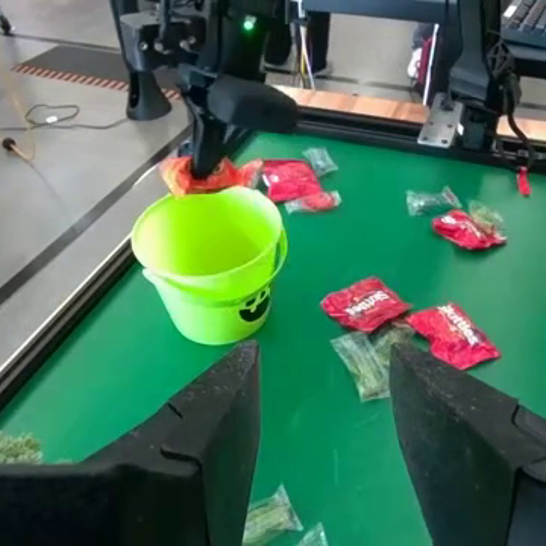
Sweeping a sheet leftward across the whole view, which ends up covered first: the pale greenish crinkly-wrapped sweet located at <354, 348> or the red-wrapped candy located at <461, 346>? the red-wrapped candy
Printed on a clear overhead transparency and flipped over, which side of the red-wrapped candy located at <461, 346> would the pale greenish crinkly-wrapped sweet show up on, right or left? right
